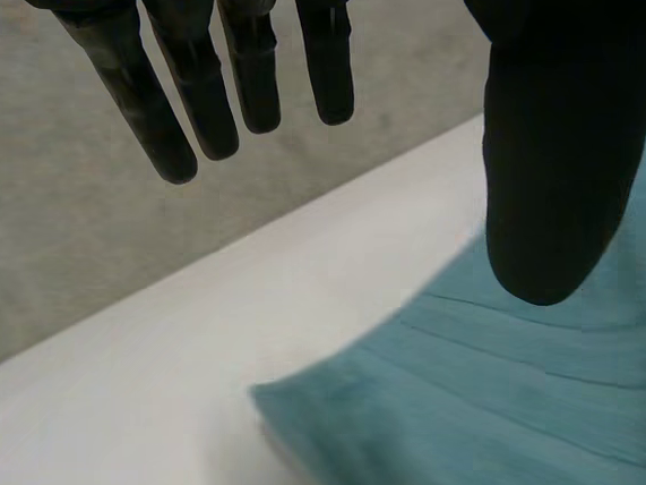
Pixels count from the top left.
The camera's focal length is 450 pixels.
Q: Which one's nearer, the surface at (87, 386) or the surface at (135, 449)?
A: The surface at (135, 449).
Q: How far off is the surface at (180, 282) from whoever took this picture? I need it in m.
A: Around 0.677 metres.
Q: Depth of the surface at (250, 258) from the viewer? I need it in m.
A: Around 0.654 metres.
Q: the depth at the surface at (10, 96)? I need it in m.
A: Around 0.595 metres.
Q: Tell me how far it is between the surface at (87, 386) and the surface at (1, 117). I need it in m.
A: Around 0.384 metres.
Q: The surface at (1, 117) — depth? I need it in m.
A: Around 0.596 metres.
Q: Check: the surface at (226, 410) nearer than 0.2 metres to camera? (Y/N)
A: N.
